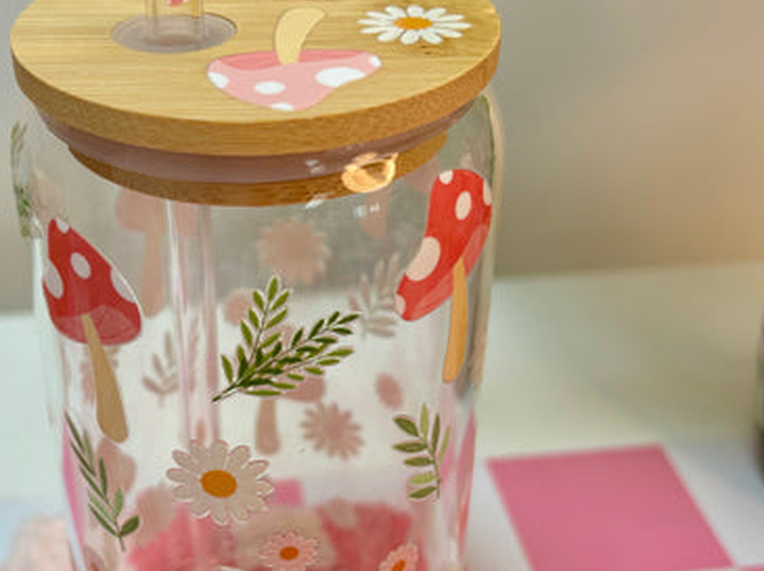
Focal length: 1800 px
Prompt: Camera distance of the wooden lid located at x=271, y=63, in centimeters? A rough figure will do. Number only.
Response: 28

